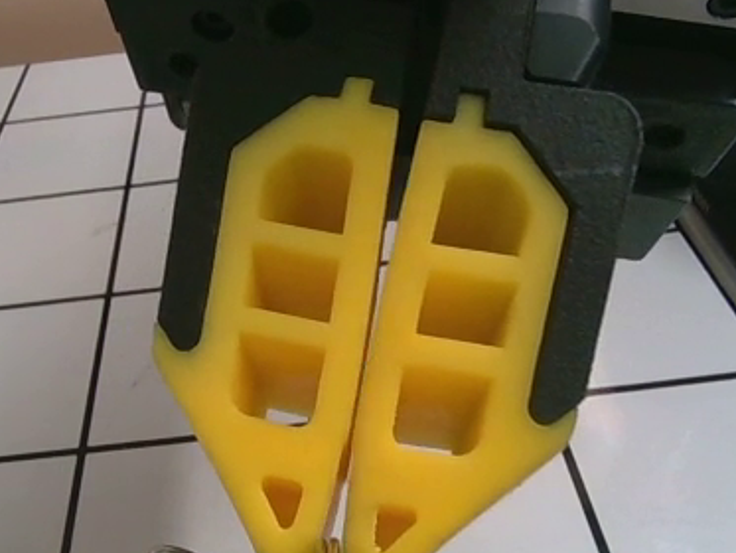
Q1. Can you tell me whether the surface at x=152, y=261 or the surface at x=113, y=401 is closer to the camera?
A. the surface at x=152, y=261
B. the surface at x=113, y=401
A1. B.

Q2. What distance is the surface at x=590, y=46 from the camera at?
A. 99 mm
B. 62 mm
A2. A.

Q3. What's the z-distance of the surface at x=604, y=16 from the camera?
A. 49 mm
B. 101 mm
C. 206 mm
D. 24 mm
A3. B.

Q4. Tell me the distance from the viewpoint to the surface at x=247, y=151.
A. 26 mm
B. 51 mm
C. 193 mm
D. 99 mm
A4. D.

Q5. distance camera the surface at x=446, y=212
A. 173 mm
B. 61 mm
C. 102 mm
A5. C.

